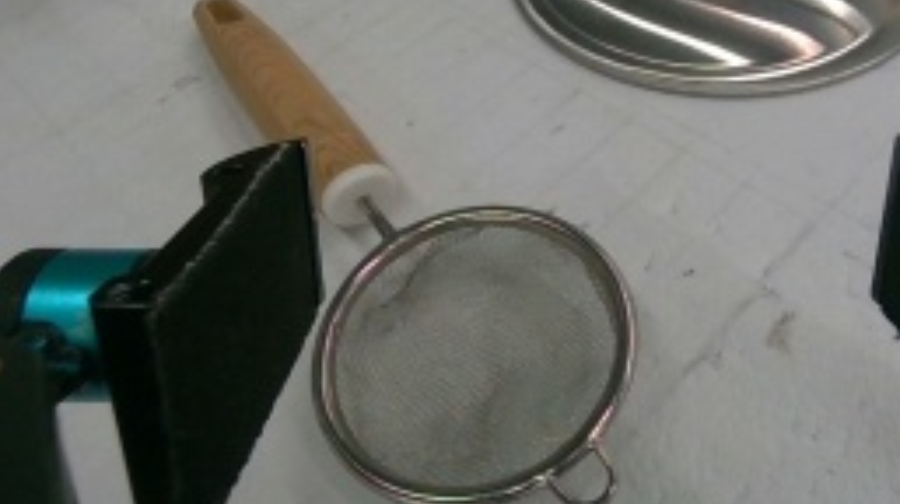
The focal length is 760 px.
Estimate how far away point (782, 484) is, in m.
0.150
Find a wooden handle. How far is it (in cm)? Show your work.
Location: (288, 103)
Edge pixels: (259, 128), (320, 81)
Apparent size = √((320 − 259)² + (128 − 81)²) = 77 px
True size ≈ 2.2 cm
Depth = focal length × true size ÷ apparent size = 760 × 2.2 ÷ 77 = 21.7 cm
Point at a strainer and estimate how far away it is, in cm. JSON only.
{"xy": [478, 327], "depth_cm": 18.1}
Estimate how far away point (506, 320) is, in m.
0.181
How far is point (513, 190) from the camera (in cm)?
20.8
